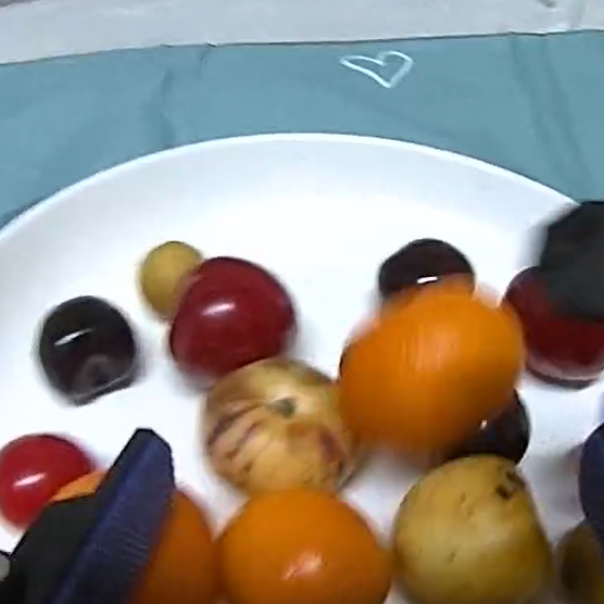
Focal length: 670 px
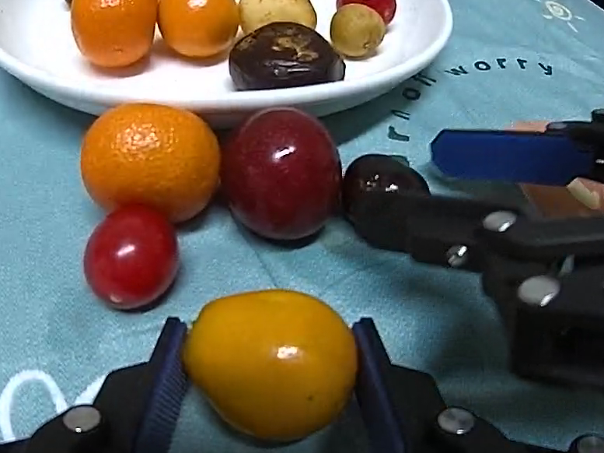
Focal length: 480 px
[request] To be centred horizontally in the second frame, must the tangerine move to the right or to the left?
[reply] Right
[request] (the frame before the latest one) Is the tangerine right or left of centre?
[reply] Right
